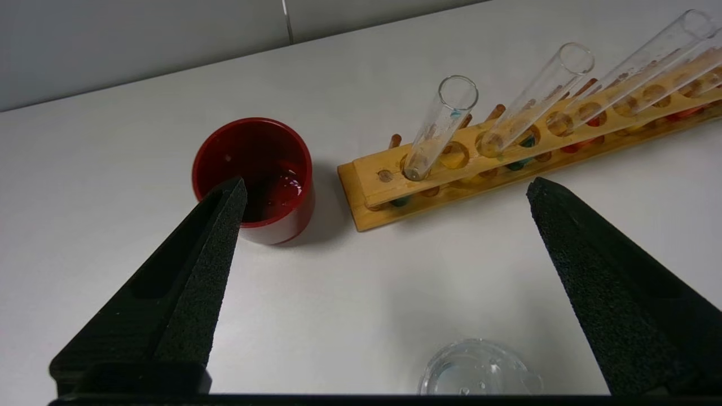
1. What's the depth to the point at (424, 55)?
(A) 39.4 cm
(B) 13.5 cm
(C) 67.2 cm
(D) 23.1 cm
(A) 39.4 cm
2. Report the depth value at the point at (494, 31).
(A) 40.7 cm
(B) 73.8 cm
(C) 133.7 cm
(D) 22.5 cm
(A) 40.7 cm
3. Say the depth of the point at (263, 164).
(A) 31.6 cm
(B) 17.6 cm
(A) 31.6 cm
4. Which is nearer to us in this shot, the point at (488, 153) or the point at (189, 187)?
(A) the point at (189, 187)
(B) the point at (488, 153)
(B) the point at (488, 153)
